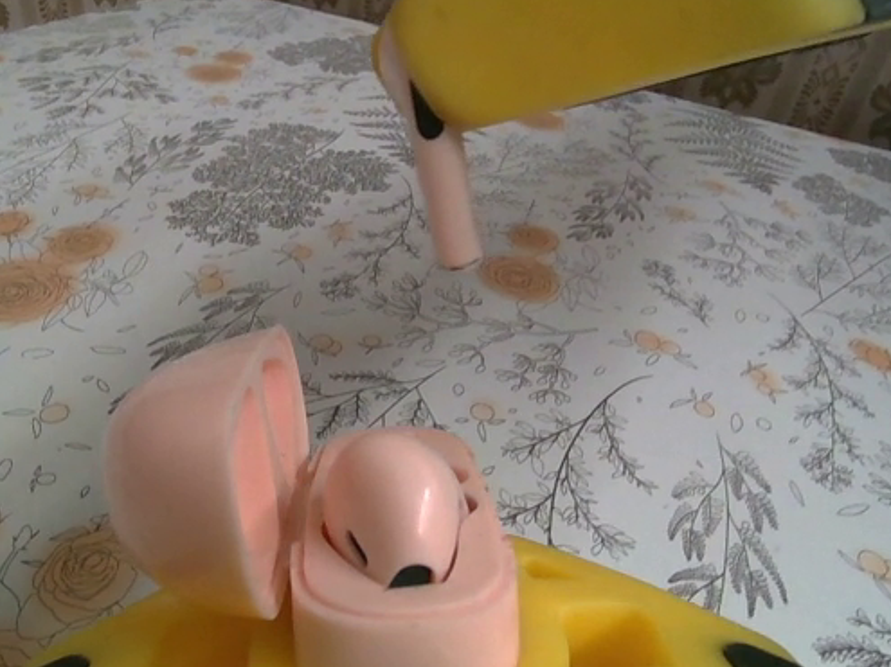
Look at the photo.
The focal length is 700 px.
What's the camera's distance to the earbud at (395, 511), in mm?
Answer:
59mm
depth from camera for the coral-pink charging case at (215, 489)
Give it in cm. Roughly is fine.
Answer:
5cm
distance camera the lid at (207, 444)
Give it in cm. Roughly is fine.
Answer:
5cm
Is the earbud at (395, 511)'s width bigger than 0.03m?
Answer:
No
